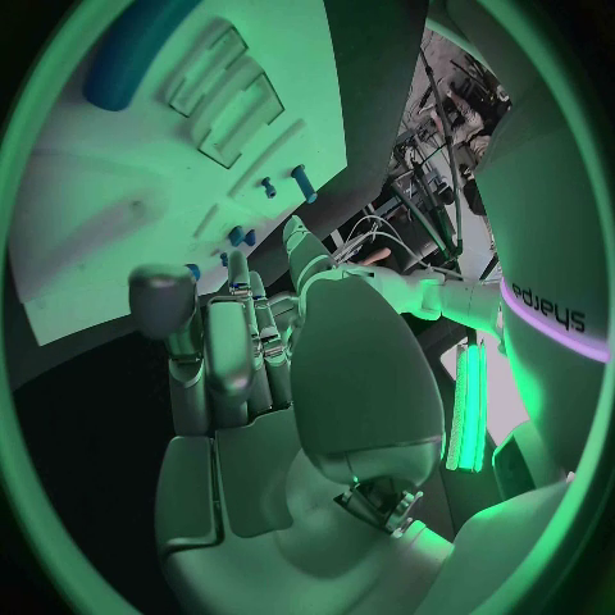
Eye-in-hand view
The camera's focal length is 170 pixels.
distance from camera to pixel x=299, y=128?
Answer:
around 15.4 centimetres
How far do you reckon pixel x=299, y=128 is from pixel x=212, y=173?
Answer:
around 10.2 centimetres
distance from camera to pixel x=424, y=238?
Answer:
around 116.8 centimetres
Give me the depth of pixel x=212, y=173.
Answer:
around 14.3 centimetres
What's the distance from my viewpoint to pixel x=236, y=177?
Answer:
around 16.9 centimetres
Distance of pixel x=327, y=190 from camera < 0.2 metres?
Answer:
no
